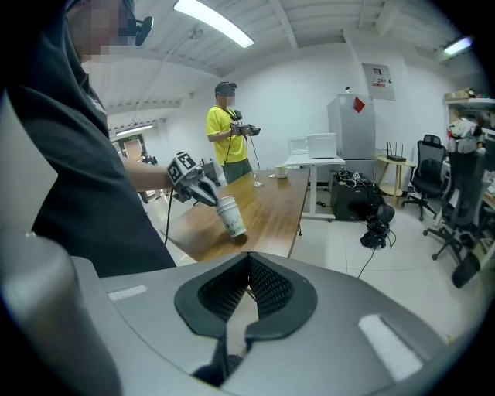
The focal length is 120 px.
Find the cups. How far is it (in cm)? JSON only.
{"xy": [231, 216], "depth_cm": 35.5}
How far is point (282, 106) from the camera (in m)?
1.769
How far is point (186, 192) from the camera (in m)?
0.345
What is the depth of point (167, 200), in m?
3.261
